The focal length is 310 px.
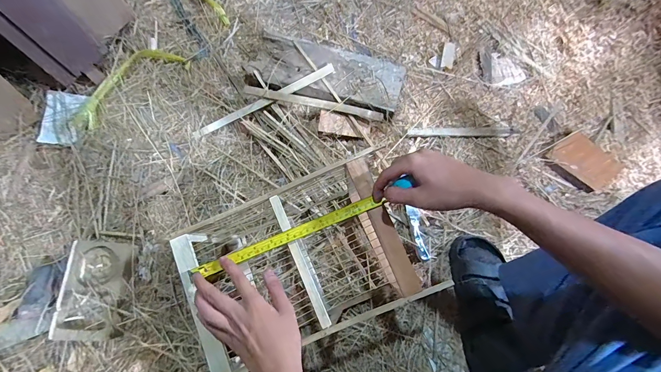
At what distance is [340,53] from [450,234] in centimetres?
49.1

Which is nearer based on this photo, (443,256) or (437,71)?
(443,256)

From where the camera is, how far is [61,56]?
0.699 metres

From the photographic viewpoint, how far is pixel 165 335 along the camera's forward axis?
0.610 meters

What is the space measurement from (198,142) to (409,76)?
0.537 meters

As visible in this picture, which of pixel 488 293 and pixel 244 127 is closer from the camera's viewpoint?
pixel 488 293

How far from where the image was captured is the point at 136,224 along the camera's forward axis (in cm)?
68.9

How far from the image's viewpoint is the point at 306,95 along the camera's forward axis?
70.4 centimetres

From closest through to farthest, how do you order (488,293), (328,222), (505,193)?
1. (505,193)
2. (328,222)
3. (488,293)

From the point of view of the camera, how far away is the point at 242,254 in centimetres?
43.4

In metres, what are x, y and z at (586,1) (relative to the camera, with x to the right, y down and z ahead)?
(0.640, -0.461, 0.772)

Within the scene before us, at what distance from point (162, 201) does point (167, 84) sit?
29.3 cm

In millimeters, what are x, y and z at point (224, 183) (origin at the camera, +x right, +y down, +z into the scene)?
(-243, -5, 704)

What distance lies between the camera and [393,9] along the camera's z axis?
81.0 centimetres

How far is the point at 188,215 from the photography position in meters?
0.690

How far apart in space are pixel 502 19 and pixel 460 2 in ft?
0.375

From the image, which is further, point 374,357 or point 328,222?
point 374,357

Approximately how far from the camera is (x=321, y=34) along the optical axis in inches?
31.03

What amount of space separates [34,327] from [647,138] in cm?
139.7

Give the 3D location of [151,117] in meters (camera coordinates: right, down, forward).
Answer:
(-0.436, -0.167, 0.754)

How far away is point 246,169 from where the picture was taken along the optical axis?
71.2 cm

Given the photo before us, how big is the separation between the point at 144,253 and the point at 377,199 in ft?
1.776

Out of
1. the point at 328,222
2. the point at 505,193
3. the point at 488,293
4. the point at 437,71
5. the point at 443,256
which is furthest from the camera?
the point at 437,71
